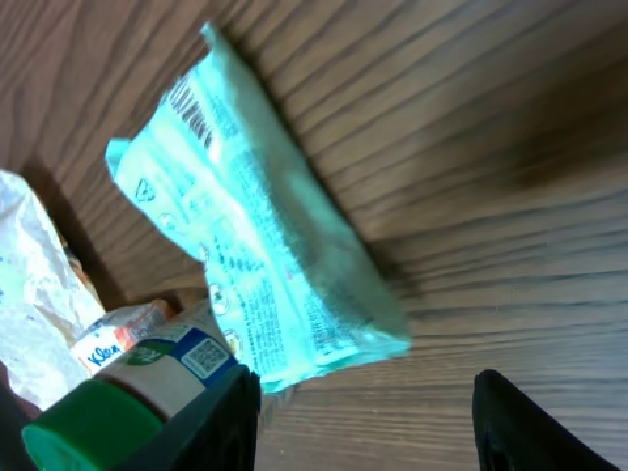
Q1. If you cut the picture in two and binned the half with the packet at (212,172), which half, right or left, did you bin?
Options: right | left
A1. left

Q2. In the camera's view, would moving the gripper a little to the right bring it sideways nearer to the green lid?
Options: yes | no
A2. no

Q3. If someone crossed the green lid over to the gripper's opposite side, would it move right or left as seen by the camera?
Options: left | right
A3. right

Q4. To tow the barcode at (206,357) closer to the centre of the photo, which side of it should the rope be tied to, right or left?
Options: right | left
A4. right

